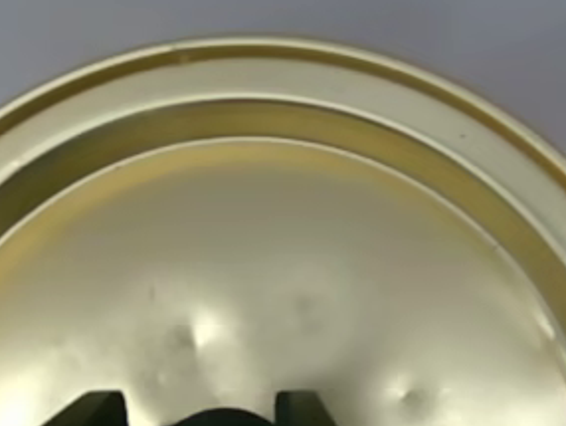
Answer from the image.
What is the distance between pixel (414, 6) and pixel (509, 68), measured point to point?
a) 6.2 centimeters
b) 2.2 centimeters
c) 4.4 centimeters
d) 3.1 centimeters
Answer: c
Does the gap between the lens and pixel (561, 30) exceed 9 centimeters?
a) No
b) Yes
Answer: b
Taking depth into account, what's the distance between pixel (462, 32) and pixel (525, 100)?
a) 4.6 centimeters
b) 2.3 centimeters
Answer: a
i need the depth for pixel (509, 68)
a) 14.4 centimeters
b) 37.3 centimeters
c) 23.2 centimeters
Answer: c
